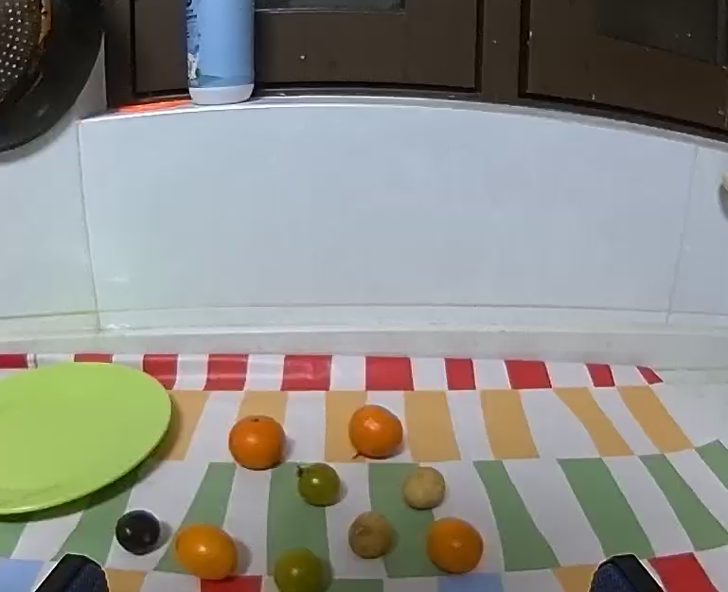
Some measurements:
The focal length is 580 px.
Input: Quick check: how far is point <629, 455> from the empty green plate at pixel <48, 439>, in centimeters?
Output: roughly 47 centimeters
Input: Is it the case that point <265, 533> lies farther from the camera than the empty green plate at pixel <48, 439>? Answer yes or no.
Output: No
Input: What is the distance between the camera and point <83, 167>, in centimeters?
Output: I'd say 48 centimeters.
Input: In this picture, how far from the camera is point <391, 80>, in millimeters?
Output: About 542 millimeters from the camera.
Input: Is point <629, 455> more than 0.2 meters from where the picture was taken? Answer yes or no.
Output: Yes
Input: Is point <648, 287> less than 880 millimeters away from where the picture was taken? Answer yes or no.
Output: Yes
